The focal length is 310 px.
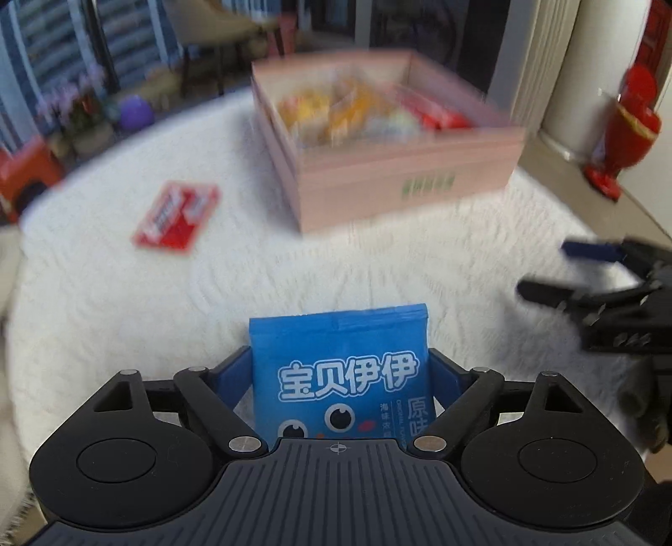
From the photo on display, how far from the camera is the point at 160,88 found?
4.571 feet

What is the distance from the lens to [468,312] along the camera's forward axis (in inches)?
7.46

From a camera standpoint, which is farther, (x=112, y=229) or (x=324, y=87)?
(x=324, y=87)

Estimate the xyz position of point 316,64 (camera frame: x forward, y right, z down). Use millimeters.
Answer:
(282, -22, -229)

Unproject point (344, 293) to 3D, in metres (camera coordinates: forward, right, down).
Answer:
(0.195, 0.004, 0.009)

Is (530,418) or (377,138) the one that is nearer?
(530,418)

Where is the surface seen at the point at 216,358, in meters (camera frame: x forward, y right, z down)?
(0.169, -0.070, 0.046)

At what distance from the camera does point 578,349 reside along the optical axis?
0.173 meters

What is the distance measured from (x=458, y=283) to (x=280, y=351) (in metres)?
0.132

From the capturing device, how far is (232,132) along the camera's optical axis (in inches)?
11.76

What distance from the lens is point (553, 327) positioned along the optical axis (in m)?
0.183

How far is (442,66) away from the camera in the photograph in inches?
47.76

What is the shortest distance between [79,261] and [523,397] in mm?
312

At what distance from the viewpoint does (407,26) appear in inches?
46.95

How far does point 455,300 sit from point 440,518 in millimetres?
168

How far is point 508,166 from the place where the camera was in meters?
0.231

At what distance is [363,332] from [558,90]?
1672mm

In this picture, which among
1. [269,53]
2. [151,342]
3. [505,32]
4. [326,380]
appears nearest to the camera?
[326,380]

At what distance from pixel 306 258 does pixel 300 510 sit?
6.90 inches

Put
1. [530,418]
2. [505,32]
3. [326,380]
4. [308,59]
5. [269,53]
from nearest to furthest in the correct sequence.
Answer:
[530,418] < [326,380] < [308,59] < [505,32] < [269,53]

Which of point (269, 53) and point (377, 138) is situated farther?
point (269, 53)

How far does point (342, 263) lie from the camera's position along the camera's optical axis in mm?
208

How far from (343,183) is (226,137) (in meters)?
0.179
